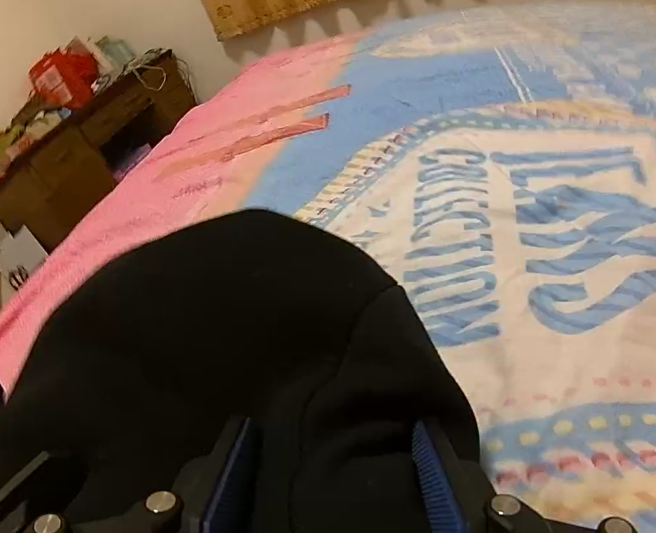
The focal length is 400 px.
Query: Order the point at 542,466 and the point at 410,28 by distance to the camera: which is closest?
Result: the point at 542,466
Query: please estimate depth for the point at 219,297
(Unit: centimeters) A rough figure will do.
Result: 13 centimetres
Query: Is the point at 559,150 further back in the scene than the point at 195,192?
Result: no
Query: The point at 410,28 to the point at 542,466, how far in centimeters? A rough figure will do.
Result: 90 centimetres
Query: Depth of the point at 162,61 from the viewer in centimeters? A rough figure will do.
Result: 180 centimetres
Query: If I drew a straight line from the point at 559,150 to the point at 219,297, how long would it be in centimeters? A rough figure will do.
Result: 25 centimetres
Query: Looking at this photo, what's the depth of the point at 243,39 in centimeters? A rough figure will do.
Result: 179 centimetres
Query: If you stretched a string from the point at 162,61 straight to the point at 195,192, how long would it be in centimeters? A rough figure will do.
Result: 187 centimetres
